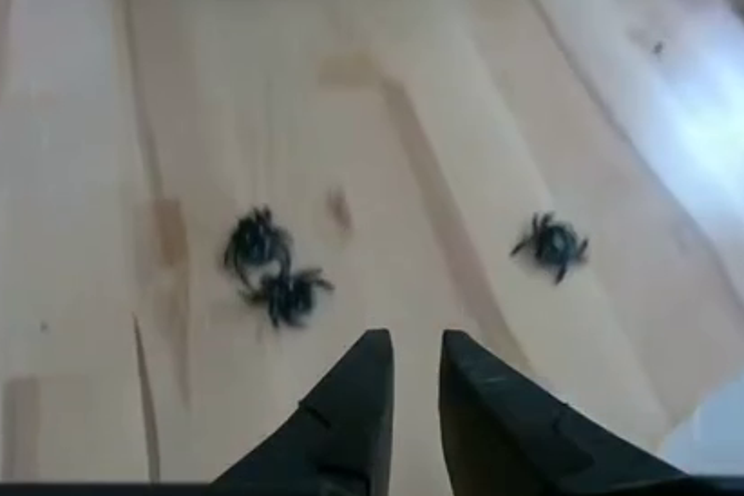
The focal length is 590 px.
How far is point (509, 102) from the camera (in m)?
0.278
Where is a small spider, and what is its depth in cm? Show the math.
Position in the image: (562, 248)
Edges: (530, 232), (577, 263)
Size in pixels = √((577 − 530)² + (263 − 232)²) = 56 px
Physical size ≈ 2.2 cm
Depth = focal length × physical size ÷ size in pixels = 590 × 2.2 ÷ 56 = 23.2 cm
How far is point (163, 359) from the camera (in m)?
0.202
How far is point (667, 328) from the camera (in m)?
0.223
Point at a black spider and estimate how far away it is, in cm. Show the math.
Position in the image: (259, 239)
Edges: (232, 268), (284, 228)
Size in pixels = √((284 − 232)² + (268 − 228)²) = 66 px
Physical size ≈ 2.5 cm
Depth = focal length × physical size ÷ size in pixels = 590 × 2.5 ÷ 66 = 22.3 cm
